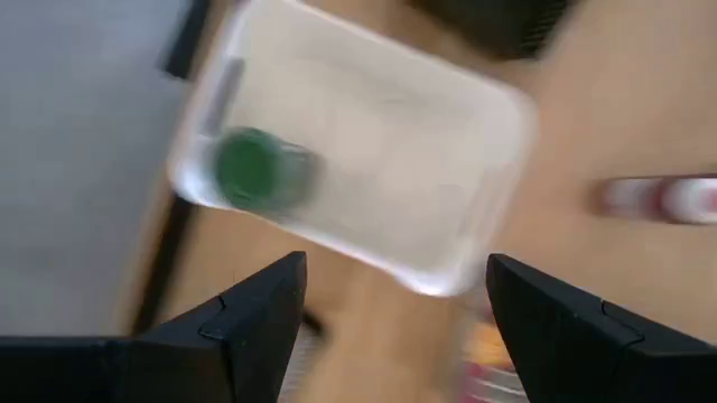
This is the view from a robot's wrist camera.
If the gripper were to line up with the green-lidded jar near (252, 168), would it shift left or right? Answer in JSON. Answer: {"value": "left"}
Advance the TCP 40 mm along its approach direction: would it remain short of the green-lidded jar near (252, 168)? Answer in JSON. Answer: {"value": true}
